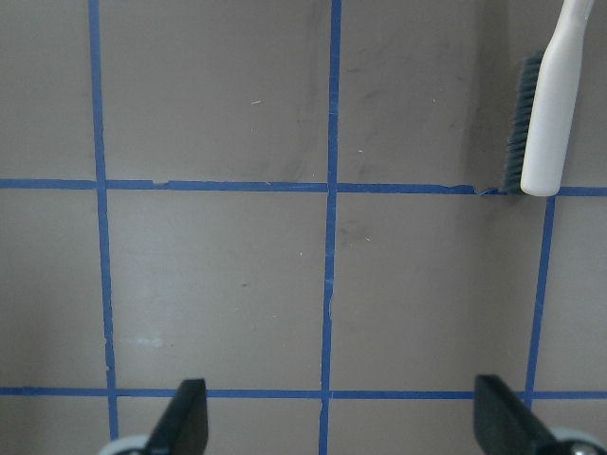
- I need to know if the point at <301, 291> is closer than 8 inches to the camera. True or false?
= false
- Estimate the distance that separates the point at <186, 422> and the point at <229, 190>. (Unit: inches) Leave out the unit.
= 14.3
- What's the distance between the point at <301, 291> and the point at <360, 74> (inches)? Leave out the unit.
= 9.4
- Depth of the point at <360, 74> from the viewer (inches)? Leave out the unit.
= 17.8
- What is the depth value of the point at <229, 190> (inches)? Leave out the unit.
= 18.5
